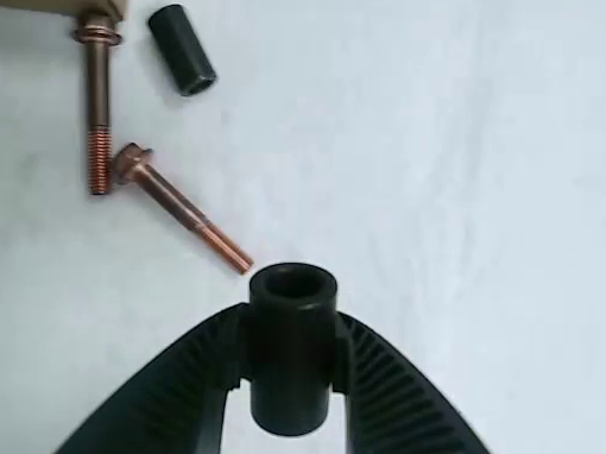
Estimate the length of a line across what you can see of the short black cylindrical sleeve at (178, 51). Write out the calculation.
Actual span ≈ 1.8 cm
Opposite edges: (163, 59), (200, 40)
Span in the image = √((200 − 163)² + (59 − 40)²) = 42 px
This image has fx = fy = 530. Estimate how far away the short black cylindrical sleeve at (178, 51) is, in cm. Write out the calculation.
Depth = focal length × actual span ÷ span in the image = 530 × 1.8 ÷ 42 = 22.7 cm
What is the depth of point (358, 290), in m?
0.242
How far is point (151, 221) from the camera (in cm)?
23.8
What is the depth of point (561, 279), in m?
0.246
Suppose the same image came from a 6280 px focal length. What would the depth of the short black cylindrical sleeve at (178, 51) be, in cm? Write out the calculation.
Depth = focal length × actual span ÷ span in the image = 6280 × 1.8 ÷ 42 = 269.1 cm
